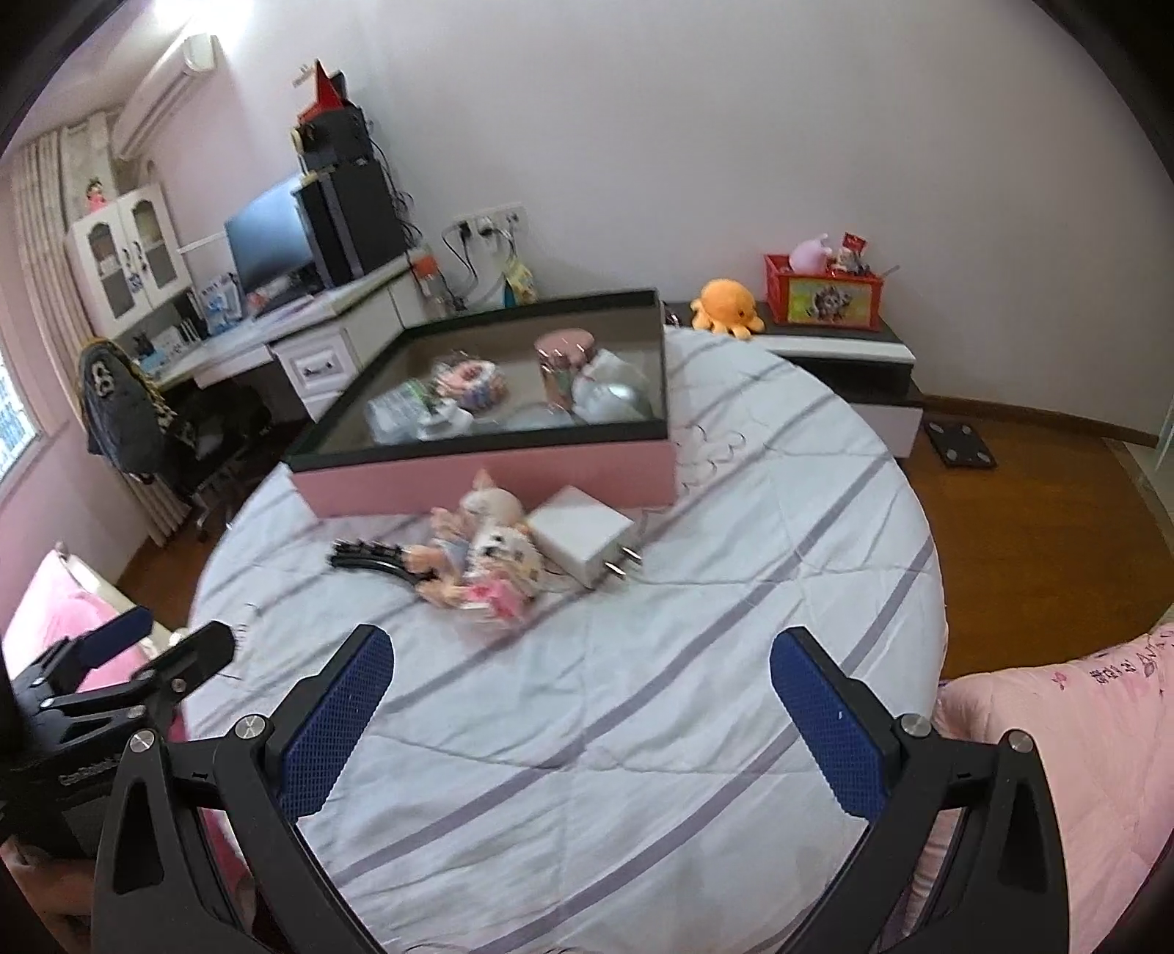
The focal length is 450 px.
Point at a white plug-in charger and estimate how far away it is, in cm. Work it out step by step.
Position in the image: (588, 538)
Endpoints: (544, 502), (620, 563)
Size in pixels = sqrt((620 - 544)^2 + (563 - 502)^2) = 97 px
True size: about 5.5 cm
Depth = focal length * true size / size in pixels = 450 * 5.5 / 97 = 25.5 cm
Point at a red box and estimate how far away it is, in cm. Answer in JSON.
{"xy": [833, 299], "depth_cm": 101.4}
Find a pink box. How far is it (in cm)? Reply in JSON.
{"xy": [348, 475], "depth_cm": 28.7}
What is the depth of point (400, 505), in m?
0.301
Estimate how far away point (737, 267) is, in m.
1.211
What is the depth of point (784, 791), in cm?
13.8
